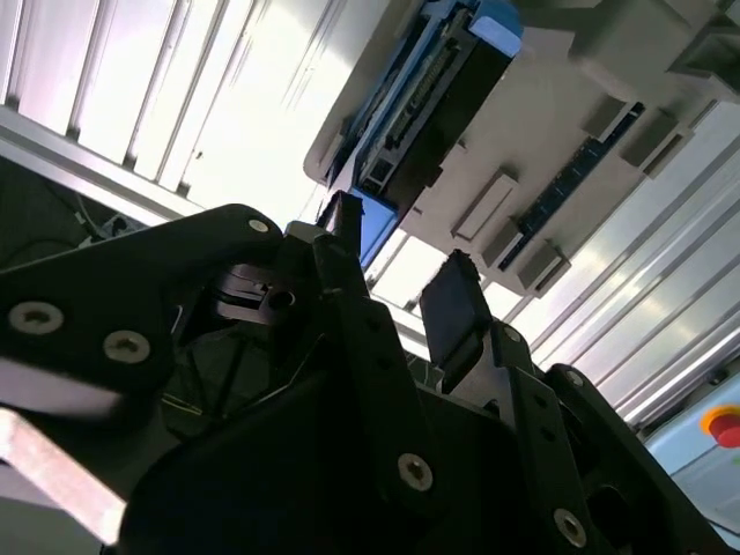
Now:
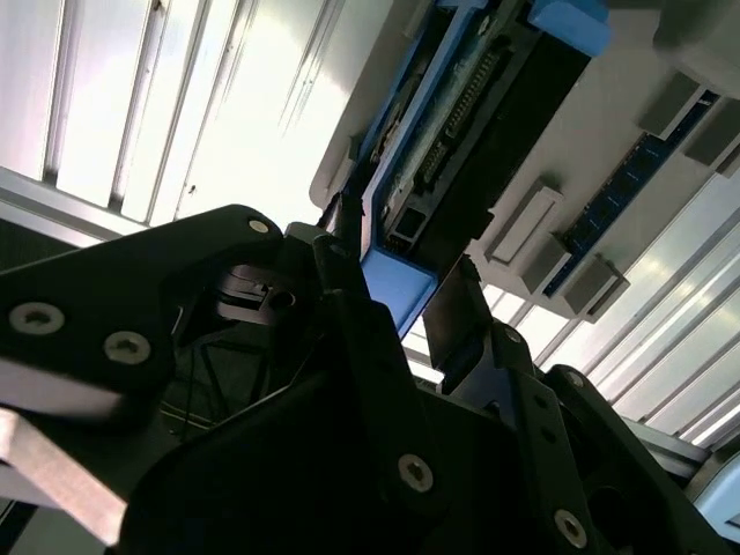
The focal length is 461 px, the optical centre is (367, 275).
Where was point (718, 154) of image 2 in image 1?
[646, 157]
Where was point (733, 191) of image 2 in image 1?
[663, 192]
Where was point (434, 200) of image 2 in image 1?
[399, 153]
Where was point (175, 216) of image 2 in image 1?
[181, 178]
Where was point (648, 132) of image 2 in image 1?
[591, 136]
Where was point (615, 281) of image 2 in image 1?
[559, 262]
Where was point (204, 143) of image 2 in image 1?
[213, 115]
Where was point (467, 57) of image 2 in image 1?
[432, 53]
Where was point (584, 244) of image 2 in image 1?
[534, 226]
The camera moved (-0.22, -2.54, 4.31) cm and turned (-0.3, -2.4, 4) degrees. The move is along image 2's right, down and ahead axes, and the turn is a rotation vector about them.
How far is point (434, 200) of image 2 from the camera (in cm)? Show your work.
Match in image 1: (399, 153)
Lens distortion: small
Corrected for the turn = (399, 153) rotated by (0.3, 2.4, -4) degrees = (410, 147)
Parallax in y = 147 - 200 = -53 px
Pixels from centre = 147 - 275 = -128 px
Depth = (focal length × move down - pixels from centre × move ahead) / parallax = (461 × (-2.54) - (-128) × 4.31) / (-53) = (-1170.94 - (-551.68)) / (-53) = -619.26 / (-53) = 11.7 cm
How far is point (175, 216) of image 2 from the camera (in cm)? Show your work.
Match in image 1: (181, 178)
Lens distortion: small
Corrected for the turn = (181, 178) rotated by (0.3, 2.4, -4) degrees = (197, 189)
Parallax in y = 189 - 216 = -27 px
Pixels from centre = 189 - 275 = -86 px
Depth = (focal length × move down - pixels from centre × move ahead) / parallax = (461 × (-2.54) - (-86) × 4.31) / (-27) = (-1170.94 - (-370.66)) / (-27) = -800.28 / (-27) = 29.6 cm
